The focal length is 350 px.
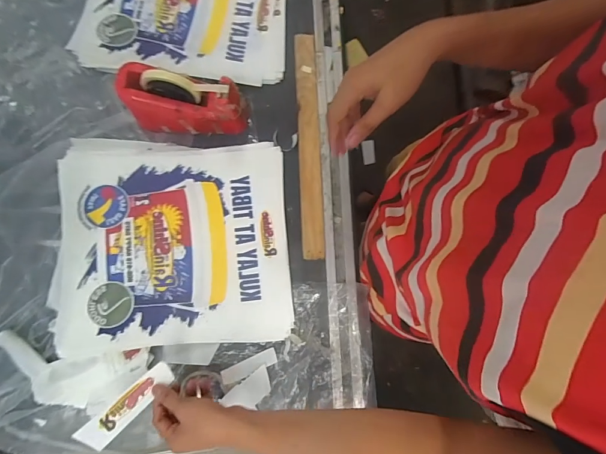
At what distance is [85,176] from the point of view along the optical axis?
2.015 feet

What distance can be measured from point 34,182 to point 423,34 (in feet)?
2.163

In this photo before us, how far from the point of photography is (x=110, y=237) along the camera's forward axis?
1.973 feet

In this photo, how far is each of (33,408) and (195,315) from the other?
295mm

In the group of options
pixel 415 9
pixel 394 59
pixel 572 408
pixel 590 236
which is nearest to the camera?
pixel 572 408

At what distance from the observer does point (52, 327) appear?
1.919 ft

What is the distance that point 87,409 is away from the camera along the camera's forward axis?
1.841ft

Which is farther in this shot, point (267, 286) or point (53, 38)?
point (53, 38)

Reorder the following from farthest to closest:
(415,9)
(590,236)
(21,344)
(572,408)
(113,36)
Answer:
(415,9) > (113,36) > (21,344) > (590,236) > (572,408)

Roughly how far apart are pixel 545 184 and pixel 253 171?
47.6 cm

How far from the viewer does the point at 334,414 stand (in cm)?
42.0

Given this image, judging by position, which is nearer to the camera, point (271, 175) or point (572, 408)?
point (572, 408)

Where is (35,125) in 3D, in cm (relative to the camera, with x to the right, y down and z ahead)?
(-50.2, -19.1, 65.0)

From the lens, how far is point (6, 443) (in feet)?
1.767

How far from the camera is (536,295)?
20.2cm

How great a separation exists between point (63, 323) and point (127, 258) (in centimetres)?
14.3

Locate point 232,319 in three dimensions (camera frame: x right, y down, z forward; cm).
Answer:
(-11.7, 15.5, 58.0)

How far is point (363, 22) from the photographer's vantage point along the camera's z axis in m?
1.602

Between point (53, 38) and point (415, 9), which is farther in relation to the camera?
point (415, 9)

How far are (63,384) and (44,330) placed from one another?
96 millimetres

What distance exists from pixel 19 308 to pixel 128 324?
19.0 cm

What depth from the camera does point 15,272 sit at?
58.7 cm

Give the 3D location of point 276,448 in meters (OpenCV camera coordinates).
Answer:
(-0.031, 0.257, 0.403)
